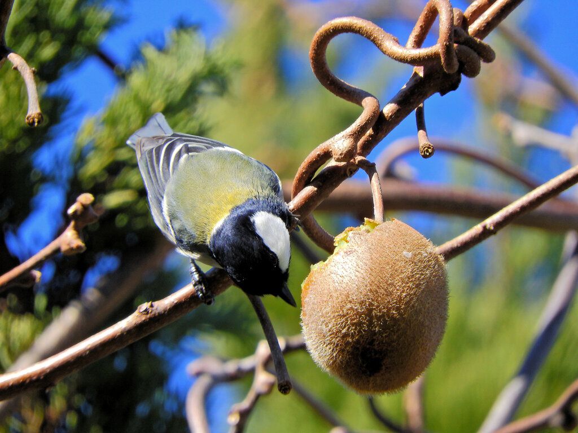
Is the kiwi fruit more than 30 mm in width?
yes
Camera-to-kiwi fruit range, in millimeters? A rough figure will do.
262 mm
